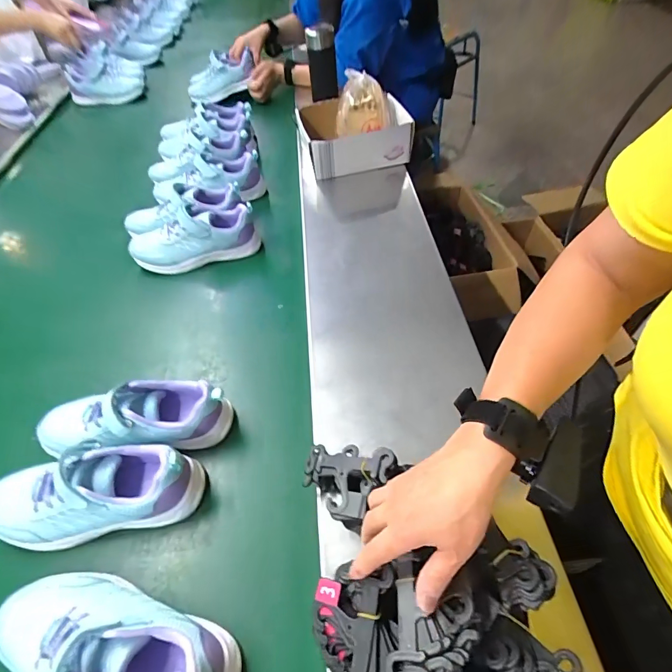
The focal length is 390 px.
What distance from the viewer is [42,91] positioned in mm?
1461

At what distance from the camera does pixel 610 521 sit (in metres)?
0.427

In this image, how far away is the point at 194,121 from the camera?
3.456ft

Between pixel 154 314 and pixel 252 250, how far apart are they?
22.4 centimetres

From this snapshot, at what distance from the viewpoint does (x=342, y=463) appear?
0.431 m

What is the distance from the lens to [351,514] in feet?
1.275

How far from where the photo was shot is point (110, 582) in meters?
0.407

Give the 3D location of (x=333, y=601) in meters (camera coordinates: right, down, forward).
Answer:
(-0.002, 0.238, 0.351)

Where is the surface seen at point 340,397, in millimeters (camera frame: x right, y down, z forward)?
(5, 83, 525)

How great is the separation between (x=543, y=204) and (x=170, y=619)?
1.786 m

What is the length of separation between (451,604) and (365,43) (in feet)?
4.593

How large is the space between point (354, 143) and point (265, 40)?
99.8 centimetres

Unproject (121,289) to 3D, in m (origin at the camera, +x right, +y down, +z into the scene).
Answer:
(-0.392, -0.084, 0.713)

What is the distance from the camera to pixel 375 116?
35.00 inches

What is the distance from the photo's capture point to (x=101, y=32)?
5.948 ft

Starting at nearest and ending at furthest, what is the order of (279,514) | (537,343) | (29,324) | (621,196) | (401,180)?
(621,196) < (537,343) < (279,514) < (29,324) < (401,180)

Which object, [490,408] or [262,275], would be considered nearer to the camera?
[490,408]

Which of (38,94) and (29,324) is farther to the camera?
(38,94)

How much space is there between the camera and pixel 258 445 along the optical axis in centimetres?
56.6

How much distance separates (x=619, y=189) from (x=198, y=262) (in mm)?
661

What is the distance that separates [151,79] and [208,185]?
116.7 centimetres

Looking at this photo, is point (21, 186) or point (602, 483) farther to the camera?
point (21, 186)

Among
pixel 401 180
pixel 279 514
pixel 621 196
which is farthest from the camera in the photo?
pixel 401 180
